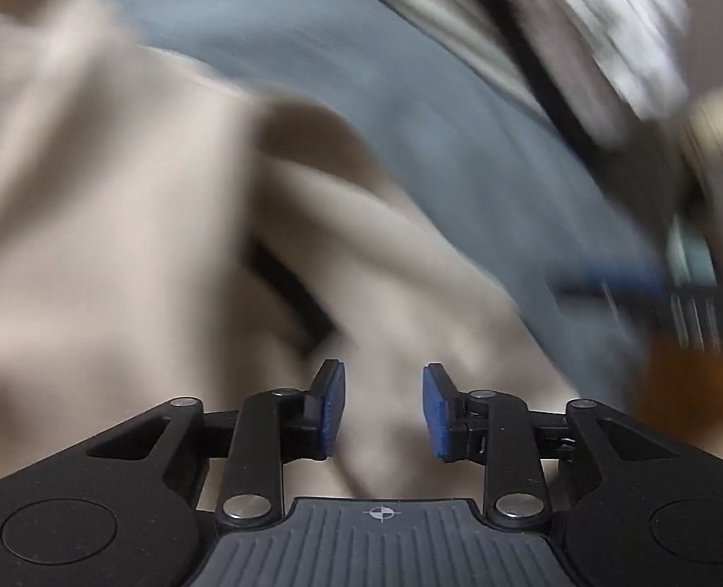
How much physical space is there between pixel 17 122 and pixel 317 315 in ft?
0.61

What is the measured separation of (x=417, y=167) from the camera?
0.29 m

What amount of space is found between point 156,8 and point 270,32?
0.278 feet

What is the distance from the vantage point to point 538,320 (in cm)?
28.5

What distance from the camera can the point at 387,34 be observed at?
32.9 centimetres

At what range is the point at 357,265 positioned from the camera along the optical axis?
0.727 ft

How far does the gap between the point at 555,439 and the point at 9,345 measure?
19.7 cm

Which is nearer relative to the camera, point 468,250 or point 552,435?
point 552,435

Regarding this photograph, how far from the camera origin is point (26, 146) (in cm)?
17.5

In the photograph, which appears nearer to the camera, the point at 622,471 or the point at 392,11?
the point at 622,471

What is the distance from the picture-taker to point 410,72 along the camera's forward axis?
1.052ft

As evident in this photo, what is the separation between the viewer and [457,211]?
28.9cm

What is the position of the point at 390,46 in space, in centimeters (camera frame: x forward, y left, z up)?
(32.5, -2.1, 19.2)

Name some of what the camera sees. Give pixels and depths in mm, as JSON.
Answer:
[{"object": "beige zip jacket", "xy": [74, 229], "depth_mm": 176}]

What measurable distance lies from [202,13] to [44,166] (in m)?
0.16

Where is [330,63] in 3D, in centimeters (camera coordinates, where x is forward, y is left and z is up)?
(29.2, 2.3, 15.8)

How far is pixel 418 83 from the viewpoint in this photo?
320mm

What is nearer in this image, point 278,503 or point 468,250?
point 278,503
